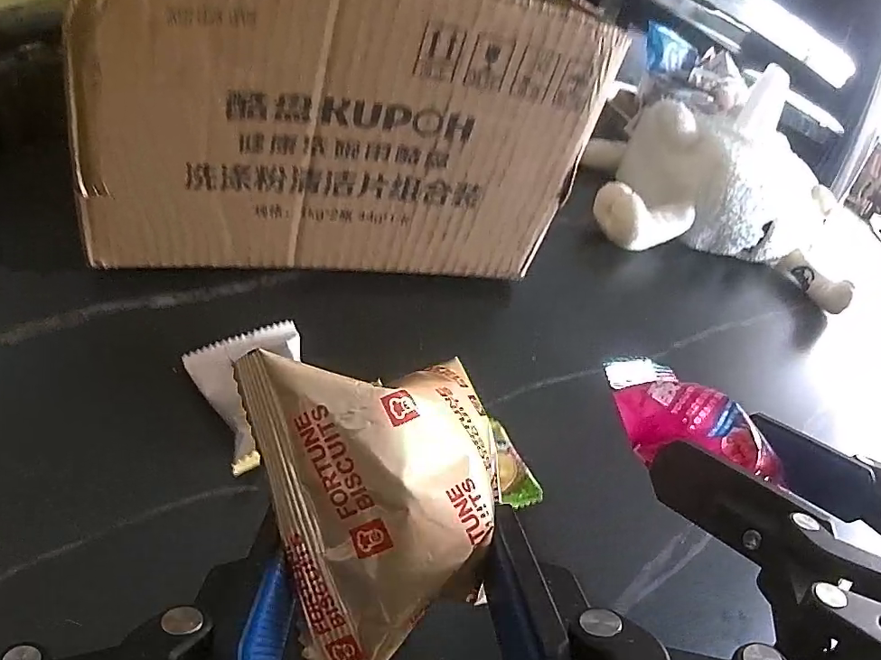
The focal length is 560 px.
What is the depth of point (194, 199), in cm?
22.2
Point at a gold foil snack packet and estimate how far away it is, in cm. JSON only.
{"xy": [388, 488], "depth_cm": 9.6}
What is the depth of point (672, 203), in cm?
36.8
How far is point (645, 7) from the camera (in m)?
1.334
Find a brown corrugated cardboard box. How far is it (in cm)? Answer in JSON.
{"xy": [325, 125], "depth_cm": 20.7}
